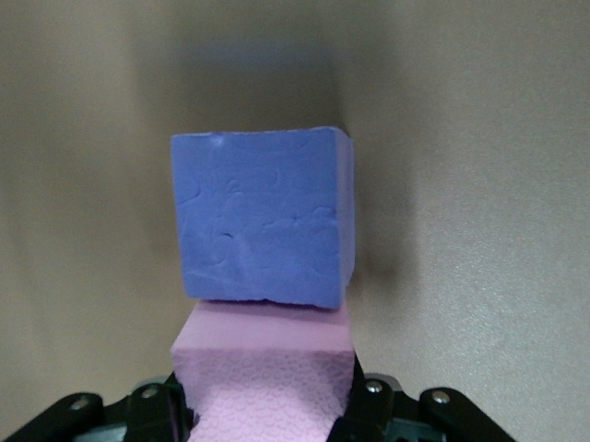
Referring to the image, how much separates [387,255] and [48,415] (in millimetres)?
139

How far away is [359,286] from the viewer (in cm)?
17.5

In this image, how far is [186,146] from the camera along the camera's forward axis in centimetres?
11.8

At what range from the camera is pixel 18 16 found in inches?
7.99

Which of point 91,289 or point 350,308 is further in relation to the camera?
point 91,289

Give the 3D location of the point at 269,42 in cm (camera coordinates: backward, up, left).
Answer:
(-17.1, 8.6, 1.3)

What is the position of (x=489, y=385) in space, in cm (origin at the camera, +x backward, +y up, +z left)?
(-16.6, -7.6, -9.0)

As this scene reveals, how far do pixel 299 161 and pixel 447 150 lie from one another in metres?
0.082

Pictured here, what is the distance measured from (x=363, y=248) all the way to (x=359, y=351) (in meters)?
0.053

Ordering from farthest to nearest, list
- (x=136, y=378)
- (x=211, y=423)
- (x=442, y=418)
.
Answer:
(x=136, y=378), (x=211, y=423), (x=442, y=418)

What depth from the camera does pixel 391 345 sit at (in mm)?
175

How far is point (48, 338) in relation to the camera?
0.748 ft

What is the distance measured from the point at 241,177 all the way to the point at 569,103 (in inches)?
5.40

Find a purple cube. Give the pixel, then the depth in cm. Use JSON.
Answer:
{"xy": [264, 216], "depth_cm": 11.7}

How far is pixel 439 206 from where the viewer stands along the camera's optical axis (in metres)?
0.162

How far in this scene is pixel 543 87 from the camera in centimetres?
14.6

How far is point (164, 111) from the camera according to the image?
188mm

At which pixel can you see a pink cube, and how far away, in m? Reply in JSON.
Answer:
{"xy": [265, 378], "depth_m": 0.114}

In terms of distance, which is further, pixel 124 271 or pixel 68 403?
pixel 124 271
